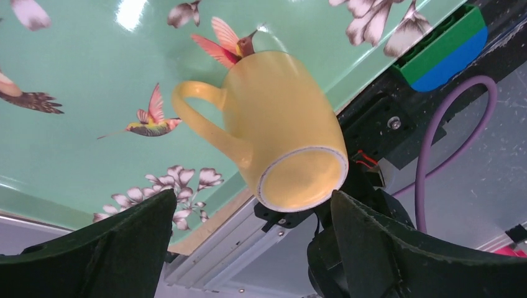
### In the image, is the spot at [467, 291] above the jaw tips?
No.

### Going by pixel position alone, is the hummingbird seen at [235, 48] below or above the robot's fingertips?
In the image, the hummingbird seen at [235, 48] is above the robot's fingertips.

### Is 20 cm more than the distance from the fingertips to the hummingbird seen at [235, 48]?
Yes.

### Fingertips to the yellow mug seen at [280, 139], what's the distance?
3.4 cm away.

